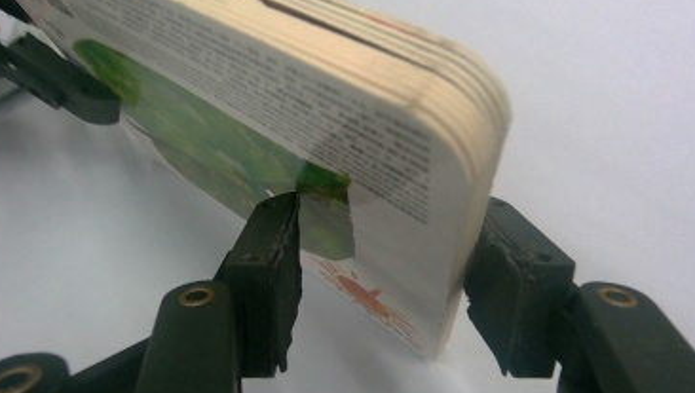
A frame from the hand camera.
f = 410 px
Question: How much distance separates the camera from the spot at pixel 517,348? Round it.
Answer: 7cm

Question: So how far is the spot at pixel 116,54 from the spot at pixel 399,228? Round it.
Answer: 10cm

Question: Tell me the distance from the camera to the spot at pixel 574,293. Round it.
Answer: 7cm

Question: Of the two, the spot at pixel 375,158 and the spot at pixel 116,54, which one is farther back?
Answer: the spot at pixel 116,54

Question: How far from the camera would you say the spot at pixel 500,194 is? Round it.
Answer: 19cm

